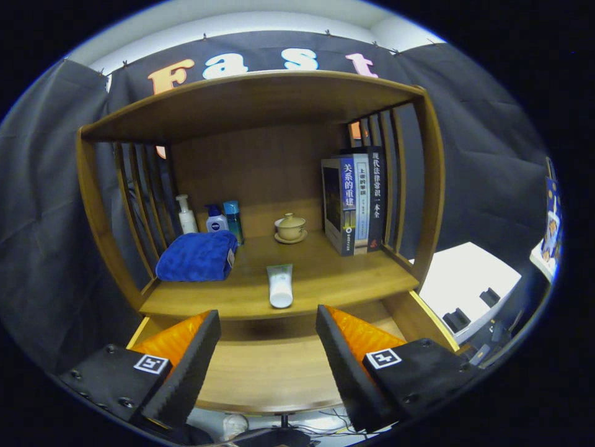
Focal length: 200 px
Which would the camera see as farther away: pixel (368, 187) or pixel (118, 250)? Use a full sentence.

Of pixel (368, 187) and pixel (118, 250), the more remote from the camera is pixel (368, 187).

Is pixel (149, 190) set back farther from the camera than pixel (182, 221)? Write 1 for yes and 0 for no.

0

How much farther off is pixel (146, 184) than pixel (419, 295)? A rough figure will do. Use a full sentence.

Compared with pixel (419, 295), pixel (146, 184) is farther from the lens by 6 cm.

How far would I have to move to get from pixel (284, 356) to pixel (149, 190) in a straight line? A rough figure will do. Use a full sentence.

The straight-line distance between pixel (284, 356) and pixel (149, 190) is 56 cm.

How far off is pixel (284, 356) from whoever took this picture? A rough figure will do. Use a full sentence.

Looking through the camera, pixel (284, 356) is about 34 cm away.

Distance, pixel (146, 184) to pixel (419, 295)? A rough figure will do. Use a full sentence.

The 3D distance between pixel (146, 184) and pixel (419, 295) comes to 71 cm.

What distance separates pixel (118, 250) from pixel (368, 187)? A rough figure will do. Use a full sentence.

The distance from pixel (118, 250) to pixel (368, 187) is 55 cm.

